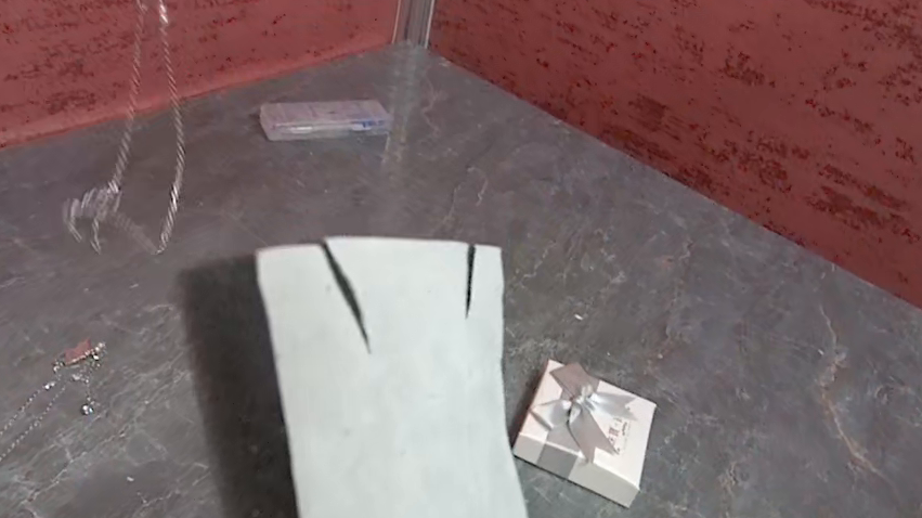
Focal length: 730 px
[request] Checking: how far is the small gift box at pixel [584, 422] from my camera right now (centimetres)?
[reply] Around 45.3 centimetres.
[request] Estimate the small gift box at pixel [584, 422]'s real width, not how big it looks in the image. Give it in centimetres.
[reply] Best guess: 7.4 centimetres.
